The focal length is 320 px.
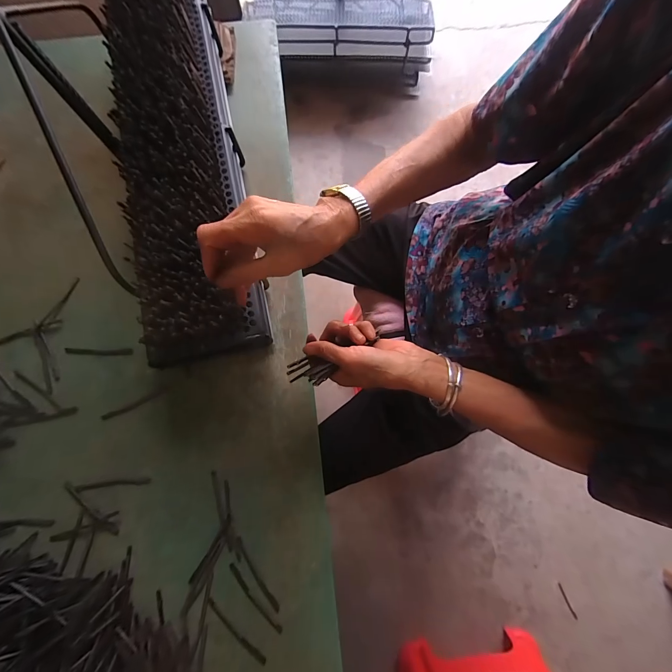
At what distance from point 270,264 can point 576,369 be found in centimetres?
29.3

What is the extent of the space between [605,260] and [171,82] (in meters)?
0.526

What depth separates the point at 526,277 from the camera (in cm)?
30.6

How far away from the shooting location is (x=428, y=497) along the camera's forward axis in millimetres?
1008

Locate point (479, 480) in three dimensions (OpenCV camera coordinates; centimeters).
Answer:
(45.5, 45.7, 102.0)

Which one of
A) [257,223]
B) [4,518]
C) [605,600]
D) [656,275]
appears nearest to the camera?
[656,275]

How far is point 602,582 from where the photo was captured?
950mm

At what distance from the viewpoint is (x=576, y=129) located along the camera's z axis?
26.1 centimetres

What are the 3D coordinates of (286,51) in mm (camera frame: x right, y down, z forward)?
(-170, -969, 1098)

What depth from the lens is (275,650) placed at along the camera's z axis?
399 mm

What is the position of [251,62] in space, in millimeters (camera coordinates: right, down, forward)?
(-150, -485, 573)

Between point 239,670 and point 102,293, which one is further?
point 102,293

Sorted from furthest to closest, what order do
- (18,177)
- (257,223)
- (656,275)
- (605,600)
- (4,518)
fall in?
(605,600), (18,177), (4,518), (257,223), (656,275)

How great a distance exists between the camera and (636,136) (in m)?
0.204

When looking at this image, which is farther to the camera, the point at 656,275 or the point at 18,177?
the point at 18,177

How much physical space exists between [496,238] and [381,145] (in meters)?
1.178

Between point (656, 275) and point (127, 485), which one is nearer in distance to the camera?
point (656, 275)

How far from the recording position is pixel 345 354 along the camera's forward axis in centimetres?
35.0

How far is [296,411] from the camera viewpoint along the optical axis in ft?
1.509

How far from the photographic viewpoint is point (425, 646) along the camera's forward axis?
34.70 inches

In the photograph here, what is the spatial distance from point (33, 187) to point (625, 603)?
5.652 feet

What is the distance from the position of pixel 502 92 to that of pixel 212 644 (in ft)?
2.266

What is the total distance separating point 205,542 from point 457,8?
2274 mm
